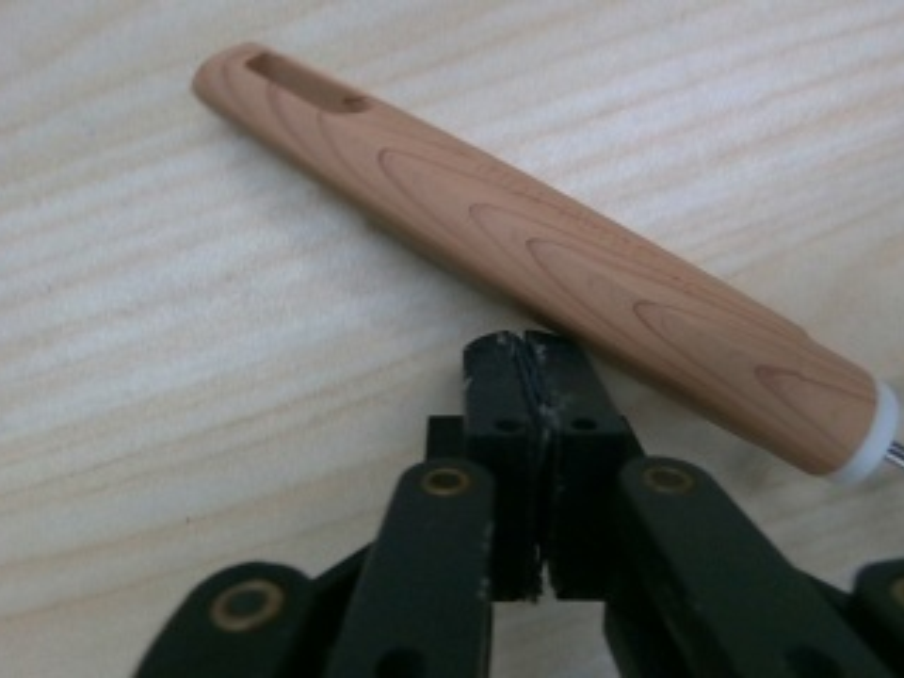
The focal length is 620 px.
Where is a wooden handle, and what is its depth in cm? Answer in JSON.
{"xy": [535, 255], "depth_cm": 10.5}
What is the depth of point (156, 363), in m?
0.119
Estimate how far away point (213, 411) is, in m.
0.119
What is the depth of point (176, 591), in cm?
11.7
